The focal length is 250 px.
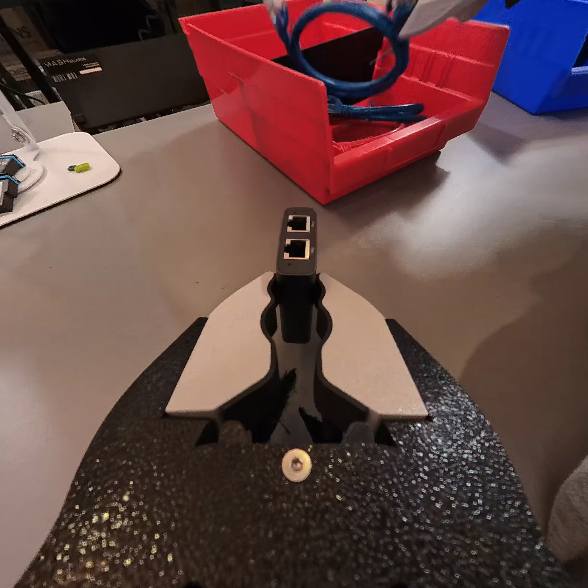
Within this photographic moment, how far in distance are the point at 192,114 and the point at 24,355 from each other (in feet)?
1.29

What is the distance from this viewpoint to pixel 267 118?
0.24 metres

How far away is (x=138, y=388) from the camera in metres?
0.07

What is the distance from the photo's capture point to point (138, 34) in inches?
46.50

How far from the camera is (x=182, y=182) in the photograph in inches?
11.29

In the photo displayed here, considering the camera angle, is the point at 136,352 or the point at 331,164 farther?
the point at 331,164

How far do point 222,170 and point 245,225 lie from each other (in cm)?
10.7

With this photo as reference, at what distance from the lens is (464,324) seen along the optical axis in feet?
0.58

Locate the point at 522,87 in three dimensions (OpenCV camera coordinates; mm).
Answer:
(324, -293, 350)

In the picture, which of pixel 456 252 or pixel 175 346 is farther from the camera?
pixel 456 252

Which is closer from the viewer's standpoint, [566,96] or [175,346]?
[175,346]

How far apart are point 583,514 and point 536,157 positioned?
0.35 m

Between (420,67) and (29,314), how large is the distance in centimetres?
45.9

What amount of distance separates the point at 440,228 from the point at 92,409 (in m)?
0.30

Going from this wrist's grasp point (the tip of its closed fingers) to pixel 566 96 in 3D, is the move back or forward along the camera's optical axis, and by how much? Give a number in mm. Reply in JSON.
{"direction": "forward", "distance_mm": 181}

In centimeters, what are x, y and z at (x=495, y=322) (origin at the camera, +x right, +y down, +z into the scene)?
(14.3, 2.0, 17.5)

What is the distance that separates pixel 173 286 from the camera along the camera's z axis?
20.4cm

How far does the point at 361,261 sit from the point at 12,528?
0.26 meters

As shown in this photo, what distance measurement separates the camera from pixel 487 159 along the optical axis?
29.0 cm

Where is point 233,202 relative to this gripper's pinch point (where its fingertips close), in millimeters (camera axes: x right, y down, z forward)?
(-65, -88, 119)

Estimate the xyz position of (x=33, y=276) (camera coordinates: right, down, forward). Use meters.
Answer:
(-0.227, -0.016, 0.215)

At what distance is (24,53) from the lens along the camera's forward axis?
3.978 feet

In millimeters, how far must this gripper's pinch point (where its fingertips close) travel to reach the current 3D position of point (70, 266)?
214

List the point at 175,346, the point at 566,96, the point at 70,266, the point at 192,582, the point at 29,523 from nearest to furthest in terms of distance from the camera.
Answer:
1. the point at 192,582
2. the point at 175,346
3. the point at 29,523
4. the point at 70,266
5. the point at 566,96

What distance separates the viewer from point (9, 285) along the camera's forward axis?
0.688ft

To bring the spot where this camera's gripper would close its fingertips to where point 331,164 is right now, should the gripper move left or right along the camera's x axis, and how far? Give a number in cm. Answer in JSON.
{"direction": "right", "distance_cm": 2.9}

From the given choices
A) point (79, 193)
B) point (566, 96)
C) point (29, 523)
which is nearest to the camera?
point (29, 523)
